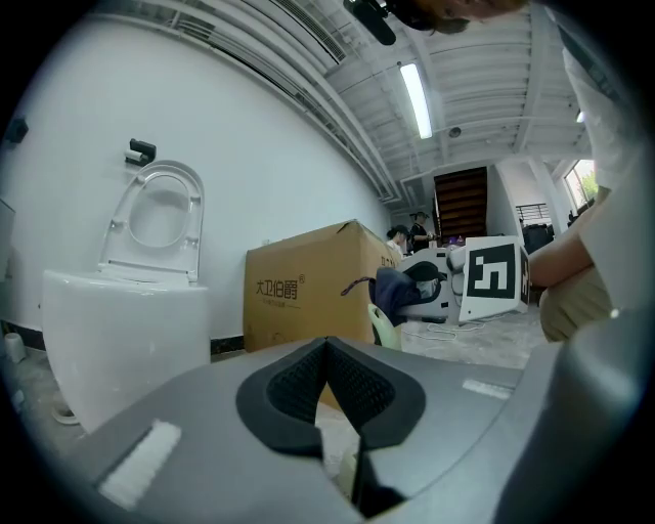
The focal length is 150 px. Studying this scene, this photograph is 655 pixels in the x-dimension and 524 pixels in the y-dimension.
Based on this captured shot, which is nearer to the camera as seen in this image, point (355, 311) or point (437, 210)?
point (355, 311)

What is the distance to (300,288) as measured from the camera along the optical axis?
0.58m

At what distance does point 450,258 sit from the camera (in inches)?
6.66

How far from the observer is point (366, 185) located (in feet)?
9.62

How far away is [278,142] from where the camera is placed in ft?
4.04

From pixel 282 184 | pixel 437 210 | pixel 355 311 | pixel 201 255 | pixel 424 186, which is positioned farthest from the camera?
pixel 437 210

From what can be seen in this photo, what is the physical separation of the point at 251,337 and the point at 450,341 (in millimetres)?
1343

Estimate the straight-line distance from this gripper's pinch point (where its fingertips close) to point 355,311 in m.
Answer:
0.35

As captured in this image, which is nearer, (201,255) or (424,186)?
(201,255)

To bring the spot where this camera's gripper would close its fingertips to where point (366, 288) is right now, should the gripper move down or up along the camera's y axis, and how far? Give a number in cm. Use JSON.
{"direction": "down", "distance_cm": 3.0}

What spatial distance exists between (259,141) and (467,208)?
14.541 feet

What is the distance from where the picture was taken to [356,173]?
259.5cm

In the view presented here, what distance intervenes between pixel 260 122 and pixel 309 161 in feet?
2.19

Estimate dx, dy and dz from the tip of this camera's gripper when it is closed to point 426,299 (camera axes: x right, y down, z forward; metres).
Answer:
(0.139, 0.004, 0.092)

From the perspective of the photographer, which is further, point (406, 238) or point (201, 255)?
point (406, 238)

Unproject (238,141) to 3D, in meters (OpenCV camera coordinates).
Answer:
(-0.673, -0.913, 0.916)

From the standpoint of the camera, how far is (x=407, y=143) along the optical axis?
7.175 ft

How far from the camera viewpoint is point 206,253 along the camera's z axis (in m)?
0.76

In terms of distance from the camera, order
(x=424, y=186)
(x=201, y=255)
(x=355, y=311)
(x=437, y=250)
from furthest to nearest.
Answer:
(x=424, y=186) > (x=201, y=255) > (x=355, y=311) > (x=437, y=250)

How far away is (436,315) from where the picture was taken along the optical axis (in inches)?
7.08

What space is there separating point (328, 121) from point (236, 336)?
2.67 m

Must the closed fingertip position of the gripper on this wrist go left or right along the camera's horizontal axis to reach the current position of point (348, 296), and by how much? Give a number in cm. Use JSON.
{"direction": "right", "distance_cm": 5.8}

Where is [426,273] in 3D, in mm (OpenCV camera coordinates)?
(160, 21, 224)

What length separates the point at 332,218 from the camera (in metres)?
1.82

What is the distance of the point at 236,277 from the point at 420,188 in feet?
13.25

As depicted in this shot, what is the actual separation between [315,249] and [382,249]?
0.25 metres

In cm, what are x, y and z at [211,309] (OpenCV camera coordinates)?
(-66.5, 28.4, 74.9)
